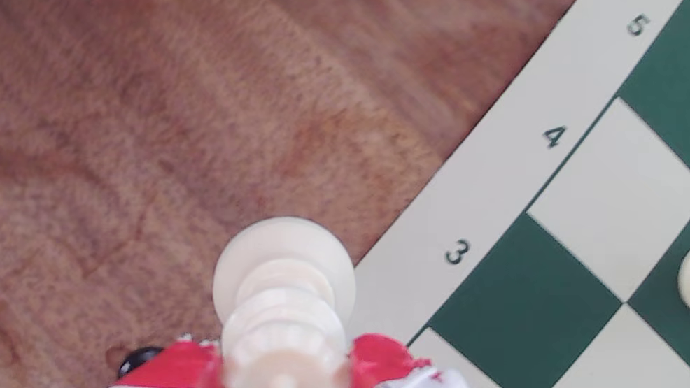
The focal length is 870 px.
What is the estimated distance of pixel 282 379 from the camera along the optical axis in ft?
0.364

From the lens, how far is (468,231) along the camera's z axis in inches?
7.99

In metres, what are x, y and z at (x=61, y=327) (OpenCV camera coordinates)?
(-0.069, 0.033, 0.203)

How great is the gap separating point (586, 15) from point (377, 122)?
2.31 inches

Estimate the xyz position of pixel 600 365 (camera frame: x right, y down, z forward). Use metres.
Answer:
(0.066, 0.044, 0.208)

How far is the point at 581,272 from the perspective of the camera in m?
0.205

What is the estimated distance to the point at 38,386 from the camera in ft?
0.671

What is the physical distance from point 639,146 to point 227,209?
103 mm

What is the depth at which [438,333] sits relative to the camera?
0.673 ft

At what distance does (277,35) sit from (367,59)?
2.2 centimetres

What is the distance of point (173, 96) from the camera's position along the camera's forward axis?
0.199 meters

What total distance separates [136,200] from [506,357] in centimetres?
9.7

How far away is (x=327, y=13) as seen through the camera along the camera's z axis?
0.198 meters

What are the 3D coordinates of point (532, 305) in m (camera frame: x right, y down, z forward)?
(0.046, 0.027, 0.206)

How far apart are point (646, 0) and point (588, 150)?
4.2cm

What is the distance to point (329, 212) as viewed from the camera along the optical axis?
202 millimetres

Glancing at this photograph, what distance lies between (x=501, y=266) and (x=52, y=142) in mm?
112

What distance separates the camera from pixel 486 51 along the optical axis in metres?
0.200
